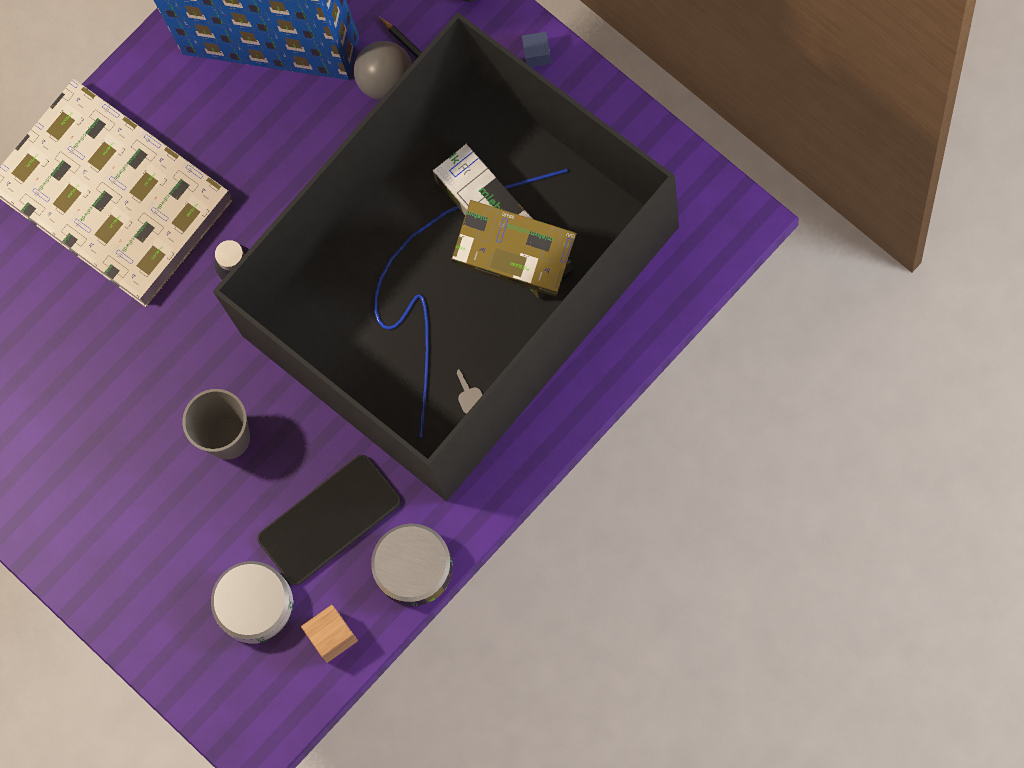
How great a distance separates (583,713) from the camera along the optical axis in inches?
140.76

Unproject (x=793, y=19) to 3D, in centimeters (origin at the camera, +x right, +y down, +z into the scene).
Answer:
(34.4, -44.6, 322.9)

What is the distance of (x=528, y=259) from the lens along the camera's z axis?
2.797 m

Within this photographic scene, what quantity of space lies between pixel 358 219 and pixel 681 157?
36.8cm

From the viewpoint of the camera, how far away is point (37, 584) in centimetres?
288.2

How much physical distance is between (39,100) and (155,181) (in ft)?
3.229

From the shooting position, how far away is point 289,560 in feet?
9.370

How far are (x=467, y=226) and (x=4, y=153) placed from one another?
128.3 centimetres

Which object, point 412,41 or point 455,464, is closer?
point 455,464

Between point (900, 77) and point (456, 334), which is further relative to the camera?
point (900, 77)

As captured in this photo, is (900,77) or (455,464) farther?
(900,77)

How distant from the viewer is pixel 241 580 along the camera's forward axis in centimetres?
282.7

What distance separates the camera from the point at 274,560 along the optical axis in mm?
2858

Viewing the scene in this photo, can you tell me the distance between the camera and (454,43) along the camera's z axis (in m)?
2.871

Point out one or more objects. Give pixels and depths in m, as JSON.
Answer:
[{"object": "can", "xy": [412, 564], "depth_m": 2.816}, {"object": "block", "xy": [329, 633], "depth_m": 2.798}]

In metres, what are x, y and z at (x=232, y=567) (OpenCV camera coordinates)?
(-0.300, 0.197, 2.834)

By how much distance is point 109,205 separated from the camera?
9.701 feet

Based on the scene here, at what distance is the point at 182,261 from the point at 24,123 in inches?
39.43
